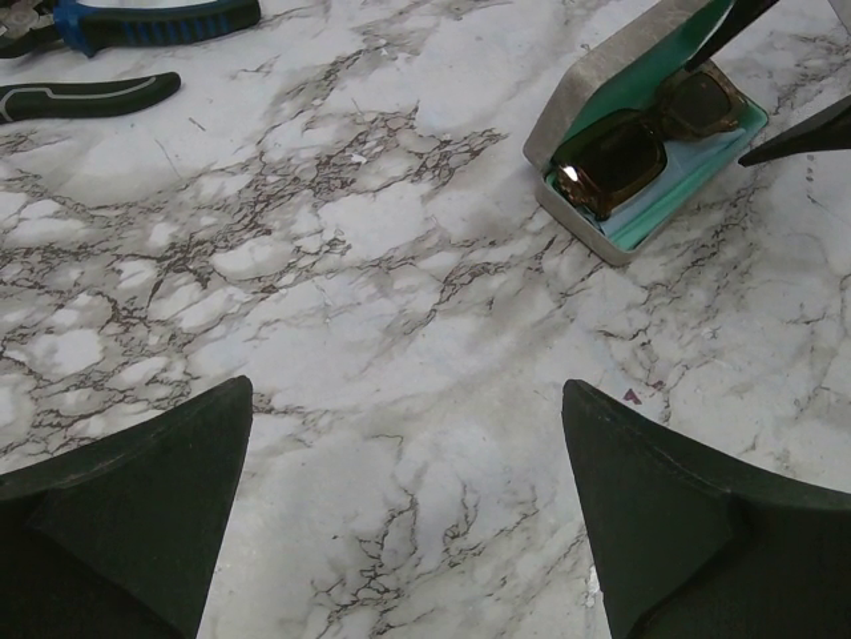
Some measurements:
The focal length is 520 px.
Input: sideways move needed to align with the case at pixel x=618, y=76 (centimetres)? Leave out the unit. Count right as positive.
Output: 10.0
